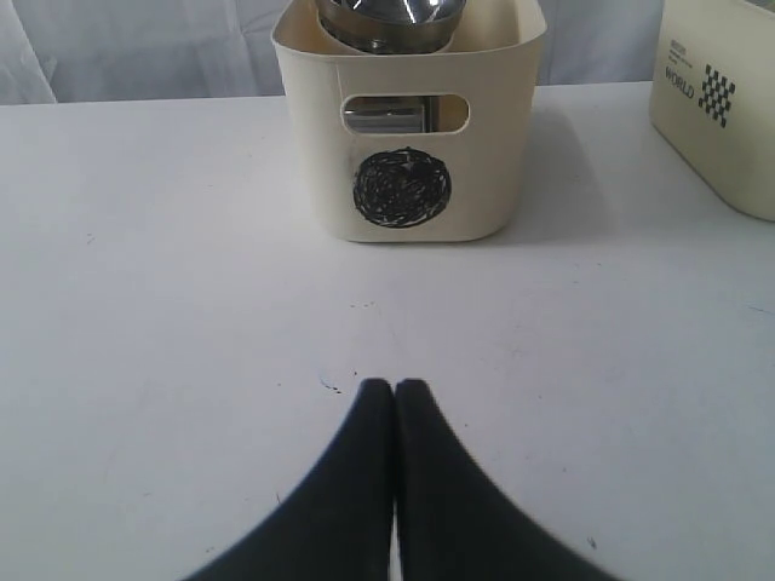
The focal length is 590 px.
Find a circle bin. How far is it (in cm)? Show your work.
Pixel: (442, 184)
Opposite edges: (292, 121), (528, 121)
Span in the image = 528 - 292 = 236 px
True span ~ 15.7 cm
Depth = focal length * true span / span in the image = 590 * 15.7 / 236 = 39.2 cm
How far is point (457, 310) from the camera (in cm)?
38.0
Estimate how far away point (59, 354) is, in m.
0.360
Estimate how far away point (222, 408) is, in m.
0.320
